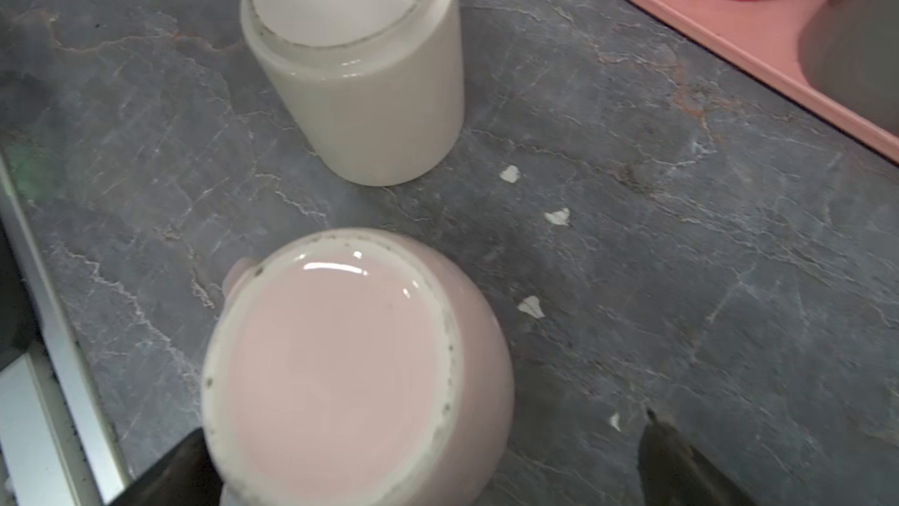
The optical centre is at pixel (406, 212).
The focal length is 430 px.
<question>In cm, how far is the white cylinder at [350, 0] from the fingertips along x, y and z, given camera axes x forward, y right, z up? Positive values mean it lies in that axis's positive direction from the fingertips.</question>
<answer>5.9, -2.7, 11.8</answer>
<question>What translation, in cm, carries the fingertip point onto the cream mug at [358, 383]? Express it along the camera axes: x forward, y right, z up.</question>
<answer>-1.1, -1.2, 1.9</answer>
